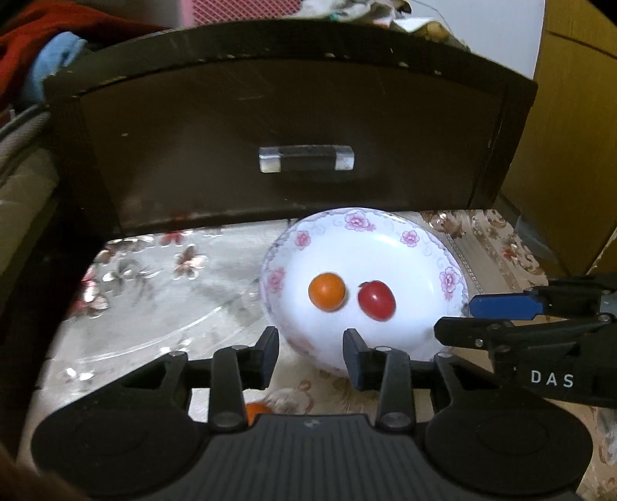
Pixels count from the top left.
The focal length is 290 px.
- Guess how far the spot at <410, 99> is from the lens.
1. 0.233 meters
2. 0.140 meters
- 1. 0.233 meters
- Which of these is closer to the viewer: the spot at <300, 180> or the spot at <301, 131>?
1. the spot at <300, 180>
2. the spot at <301, 131>
- 2. the spot at <301, 131>
- Guess how far the spot at <205, 88> is from the lens.
1. 0.301 meters
2. 0.665 meters
3. 0.203 meters
4. 0.447 meters
- 3. 0.203 meters
